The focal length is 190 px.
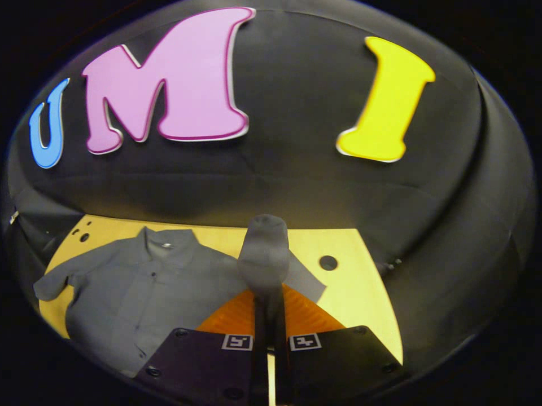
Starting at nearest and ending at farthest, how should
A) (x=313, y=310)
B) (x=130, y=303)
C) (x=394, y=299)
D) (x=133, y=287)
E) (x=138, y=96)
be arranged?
(x=313, y=310), (x=138, y=96), (x=130, y=303), (x=133, y=287), (x=394, y=299)

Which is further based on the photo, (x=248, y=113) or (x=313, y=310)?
(x=248, y=113)

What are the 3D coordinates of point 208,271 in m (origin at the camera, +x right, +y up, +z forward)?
(-0.152, -0.190, 0.395)

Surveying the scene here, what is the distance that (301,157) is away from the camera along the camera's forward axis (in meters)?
0.323

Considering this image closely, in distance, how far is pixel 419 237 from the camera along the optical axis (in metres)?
0.457

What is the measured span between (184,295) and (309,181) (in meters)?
0.403

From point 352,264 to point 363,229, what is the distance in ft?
0.522

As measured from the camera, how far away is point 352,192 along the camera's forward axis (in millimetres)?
403

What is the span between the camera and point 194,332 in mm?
59

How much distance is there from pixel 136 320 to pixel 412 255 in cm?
83.2

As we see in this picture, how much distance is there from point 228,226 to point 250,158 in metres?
0.287

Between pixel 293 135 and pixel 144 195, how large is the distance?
1.333 ft

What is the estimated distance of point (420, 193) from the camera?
0.384 meters

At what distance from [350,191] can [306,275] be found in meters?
0.255

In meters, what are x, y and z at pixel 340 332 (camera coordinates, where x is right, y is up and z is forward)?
(0.033, -0.069, 0.059)

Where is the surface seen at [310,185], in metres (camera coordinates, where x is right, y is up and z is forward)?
(0.087, 0.043, 0.386)

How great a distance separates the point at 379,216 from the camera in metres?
0.478

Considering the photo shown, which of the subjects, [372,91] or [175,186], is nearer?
[372,91]

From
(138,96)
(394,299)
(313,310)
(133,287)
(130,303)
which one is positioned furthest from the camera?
(394,299)

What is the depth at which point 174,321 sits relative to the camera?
260mm

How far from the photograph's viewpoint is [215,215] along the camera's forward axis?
0.478 meters

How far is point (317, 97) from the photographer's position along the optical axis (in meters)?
0.229

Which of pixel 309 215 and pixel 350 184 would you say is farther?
pixel 309 215
